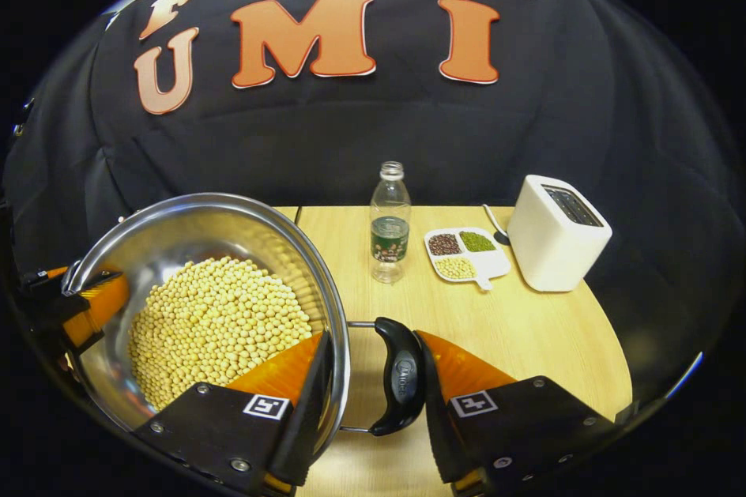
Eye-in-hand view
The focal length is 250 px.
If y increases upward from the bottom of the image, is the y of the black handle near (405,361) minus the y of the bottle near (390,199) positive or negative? negative
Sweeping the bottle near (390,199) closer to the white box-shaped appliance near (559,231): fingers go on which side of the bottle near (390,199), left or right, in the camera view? left
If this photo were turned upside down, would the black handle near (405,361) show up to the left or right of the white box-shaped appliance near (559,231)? right
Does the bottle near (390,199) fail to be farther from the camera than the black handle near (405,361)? no
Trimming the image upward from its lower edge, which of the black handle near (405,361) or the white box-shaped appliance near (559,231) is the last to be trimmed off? the white box-shaped appliance
